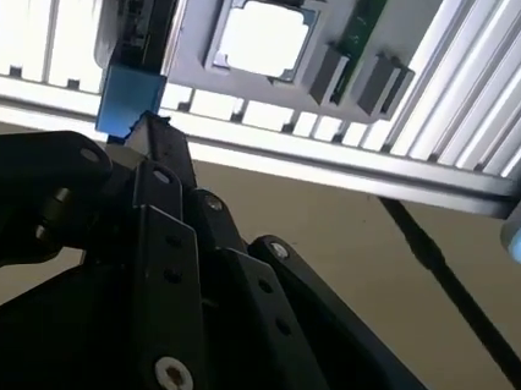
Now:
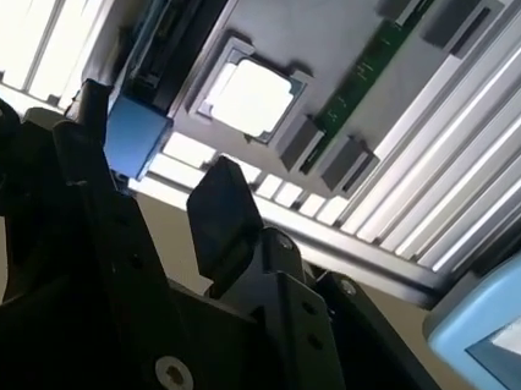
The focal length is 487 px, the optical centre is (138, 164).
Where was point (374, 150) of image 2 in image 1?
[409, 64]
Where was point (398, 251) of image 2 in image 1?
[458, 163]
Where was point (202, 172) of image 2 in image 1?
[233, 124]
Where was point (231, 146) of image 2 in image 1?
[256, 91]
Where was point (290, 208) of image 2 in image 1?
[332, 141]
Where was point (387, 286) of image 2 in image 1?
[455, 203]
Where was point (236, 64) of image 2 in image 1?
[242, 7]
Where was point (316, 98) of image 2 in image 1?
[333, 23]
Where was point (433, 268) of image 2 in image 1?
[502, 174]
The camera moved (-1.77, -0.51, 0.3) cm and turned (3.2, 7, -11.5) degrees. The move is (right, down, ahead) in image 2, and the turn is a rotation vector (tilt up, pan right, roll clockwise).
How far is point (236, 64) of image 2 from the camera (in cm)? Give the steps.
Match in image 1: (242, 7)
Lens distortion: small
Corrected for the turn = (242, 7) rotated by (-3.2, -7, 11.5) degrees = (206, 56)
Shift in x = 206 − 236 = -30 px
Pixels from centre = 206 − 138 = 68 px
Depth = (focal length × move right − pixels from centre × move ahead) ÷ shift = (487 × (-1.77) − 68 × 0.3) ÷ (-30) = (-861.99 − 20.4) ÷ (-30) = -882.39 ÷ (-30) = 29.4 cm
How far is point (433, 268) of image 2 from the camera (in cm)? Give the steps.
Match in image 1: (502, 174)
Lens distortion: too large to triangulate
Depth by eye ≈ 39.7 cm
